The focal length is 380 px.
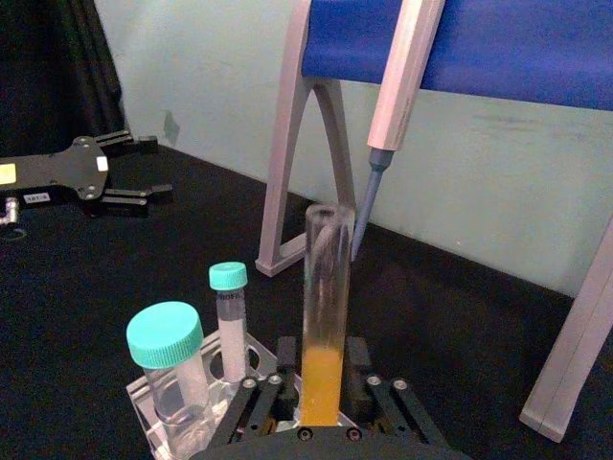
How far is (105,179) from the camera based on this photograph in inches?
13.22

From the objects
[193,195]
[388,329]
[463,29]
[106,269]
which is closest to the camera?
[463,29]

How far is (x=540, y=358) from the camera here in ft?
1.010

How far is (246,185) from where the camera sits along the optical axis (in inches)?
25.06

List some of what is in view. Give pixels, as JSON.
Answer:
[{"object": "test tube", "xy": [326, 307]}]

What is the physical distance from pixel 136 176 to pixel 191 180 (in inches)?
4.33

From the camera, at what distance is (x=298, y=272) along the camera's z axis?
42.0cm

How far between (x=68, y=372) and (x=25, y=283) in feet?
0.536

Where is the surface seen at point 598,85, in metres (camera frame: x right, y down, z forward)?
(0.162, -0.080, 0.206)

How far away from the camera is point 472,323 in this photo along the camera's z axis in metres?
0.346

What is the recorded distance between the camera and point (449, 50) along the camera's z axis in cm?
25.4

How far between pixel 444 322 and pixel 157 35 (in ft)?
2.310

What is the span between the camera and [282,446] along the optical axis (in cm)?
9.5

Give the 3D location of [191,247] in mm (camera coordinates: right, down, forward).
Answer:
(-140, 22, 466)

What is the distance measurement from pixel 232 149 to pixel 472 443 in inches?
22.60

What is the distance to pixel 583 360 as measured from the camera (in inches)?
9.02

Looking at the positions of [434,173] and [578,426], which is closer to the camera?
[578,426]

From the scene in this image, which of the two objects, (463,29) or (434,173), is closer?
(463,29)
